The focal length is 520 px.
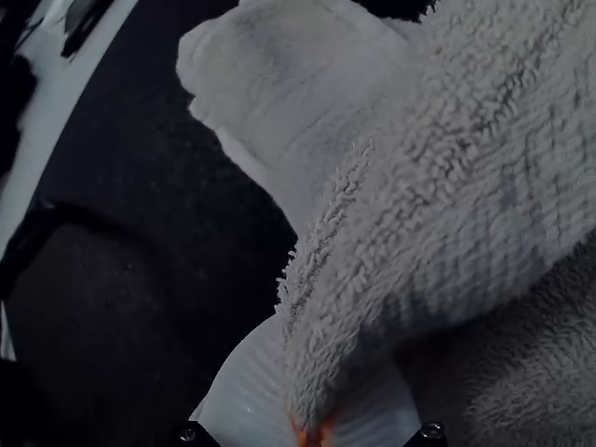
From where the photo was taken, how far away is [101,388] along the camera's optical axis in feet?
0.932

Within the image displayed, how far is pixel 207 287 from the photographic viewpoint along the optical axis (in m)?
0.239

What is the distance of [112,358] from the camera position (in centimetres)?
28.2

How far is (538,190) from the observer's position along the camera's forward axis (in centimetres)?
10.4

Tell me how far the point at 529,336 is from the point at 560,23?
0.264 ft

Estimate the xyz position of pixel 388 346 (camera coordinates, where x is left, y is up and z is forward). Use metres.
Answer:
(-0.020, -0.027, 0.119)

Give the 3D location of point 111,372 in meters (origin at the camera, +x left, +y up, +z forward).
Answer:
(0.116, -0.084, 0.280)

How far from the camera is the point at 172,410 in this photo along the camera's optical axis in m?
0.235

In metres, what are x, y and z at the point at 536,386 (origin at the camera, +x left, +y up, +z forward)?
(-0.062, -0.041, 0.119)

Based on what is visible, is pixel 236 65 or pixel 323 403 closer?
pixel 323 403

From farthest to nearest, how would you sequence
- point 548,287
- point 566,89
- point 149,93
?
point 149,93 → point 548,287 → point 566,89

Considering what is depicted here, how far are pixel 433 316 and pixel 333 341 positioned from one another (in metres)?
0.025

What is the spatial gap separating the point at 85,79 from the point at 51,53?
0.255 m

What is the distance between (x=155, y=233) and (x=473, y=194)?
0.211m

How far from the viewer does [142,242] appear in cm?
28.8

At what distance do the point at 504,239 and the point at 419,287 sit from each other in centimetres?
2.3

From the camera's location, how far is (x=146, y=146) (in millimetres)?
315

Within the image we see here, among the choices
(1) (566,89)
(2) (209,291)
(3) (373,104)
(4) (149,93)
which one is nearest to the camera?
(1) (566,89)

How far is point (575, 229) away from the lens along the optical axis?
0.104 meters

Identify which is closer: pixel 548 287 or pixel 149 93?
pixel 548 287

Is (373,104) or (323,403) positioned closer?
(323,403)

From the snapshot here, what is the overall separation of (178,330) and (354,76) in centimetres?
14.7

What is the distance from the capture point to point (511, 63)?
10.0 cm
